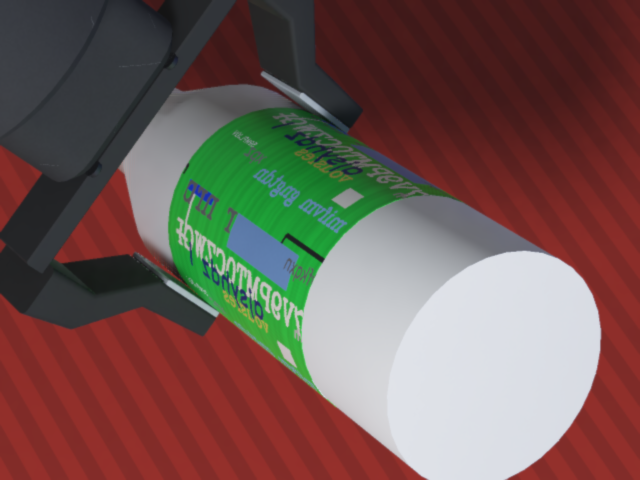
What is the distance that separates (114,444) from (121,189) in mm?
95

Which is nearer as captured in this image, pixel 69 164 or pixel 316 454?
pixel 69 164

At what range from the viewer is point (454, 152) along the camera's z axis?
0.73m

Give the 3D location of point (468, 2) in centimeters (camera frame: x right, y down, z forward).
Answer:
(5.5, -8.8, 75.2)

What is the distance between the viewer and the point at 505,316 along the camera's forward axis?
0.47 metres

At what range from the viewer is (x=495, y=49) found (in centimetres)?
74.3

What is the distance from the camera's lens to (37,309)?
0.53 meters

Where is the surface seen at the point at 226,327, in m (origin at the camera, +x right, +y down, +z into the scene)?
(-0.032, 0.030, 0.700)

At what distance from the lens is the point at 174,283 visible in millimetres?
548

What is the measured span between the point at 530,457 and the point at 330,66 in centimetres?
28.0

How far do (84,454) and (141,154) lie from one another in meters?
0.15

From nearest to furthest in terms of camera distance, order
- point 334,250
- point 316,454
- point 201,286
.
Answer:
point 334,250
point 201,286
point 316,454

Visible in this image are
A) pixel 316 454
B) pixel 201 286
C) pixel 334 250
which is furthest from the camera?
pixel 316 454

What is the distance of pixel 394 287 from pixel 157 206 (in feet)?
0.37

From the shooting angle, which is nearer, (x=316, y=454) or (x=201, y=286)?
(x=201, y=286)

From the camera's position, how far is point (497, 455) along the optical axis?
48.5 cm

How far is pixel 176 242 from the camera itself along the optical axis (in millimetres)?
551

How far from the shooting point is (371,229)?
48.6 cm

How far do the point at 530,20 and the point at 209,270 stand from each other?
0.25m

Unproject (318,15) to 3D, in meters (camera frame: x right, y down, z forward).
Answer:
(-0.001, -0.083, 0.750)

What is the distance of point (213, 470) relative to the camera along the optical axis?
26.73 inches

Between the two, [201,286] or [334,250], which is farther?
[201,286]

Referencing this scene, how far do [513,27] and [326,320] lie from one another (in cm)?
29.0
